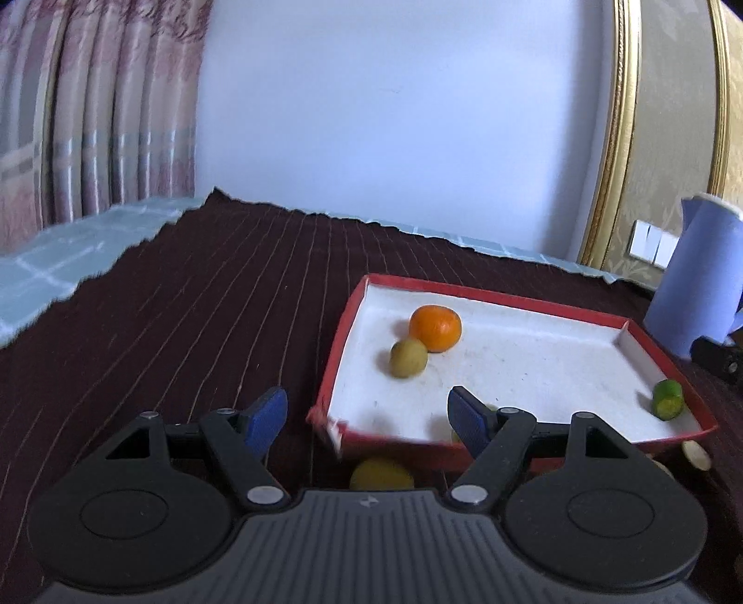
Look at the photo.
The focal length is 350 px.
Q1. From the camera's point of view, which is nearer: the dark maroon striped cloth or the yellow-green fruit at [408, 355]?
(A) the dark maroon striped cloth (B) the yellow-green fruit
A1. B

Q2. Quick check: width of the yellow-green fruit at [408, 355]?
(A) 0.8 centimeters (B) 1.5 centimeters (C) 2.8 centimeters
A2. C

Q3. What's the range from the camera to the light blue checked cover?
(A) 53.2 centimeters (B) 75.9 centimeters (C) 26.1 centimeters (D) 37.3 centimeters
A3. D

